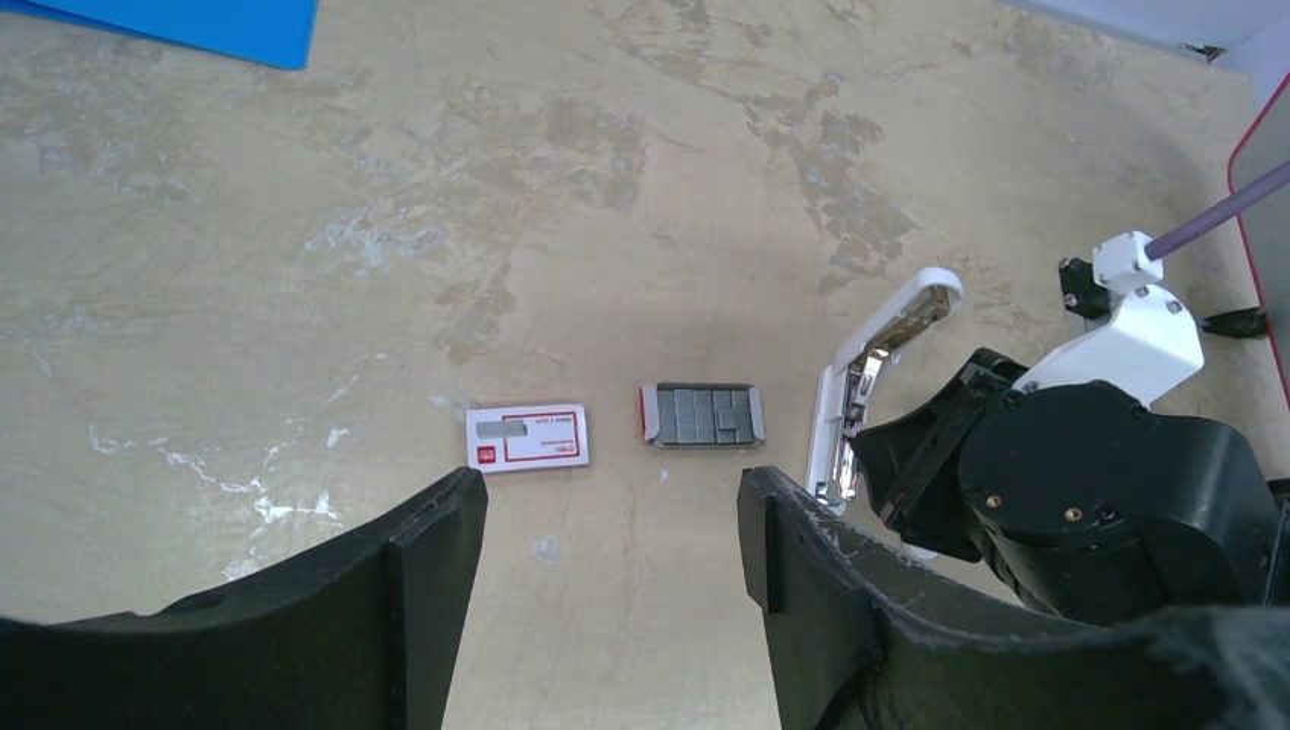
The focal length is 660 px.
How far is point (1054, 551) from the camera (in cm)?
18.4
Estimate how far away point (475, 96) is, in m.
0.441
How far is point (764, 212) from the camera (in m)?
0.486
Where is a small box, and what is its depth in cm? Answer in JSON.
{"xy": [522, 437], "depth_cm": 37.5}
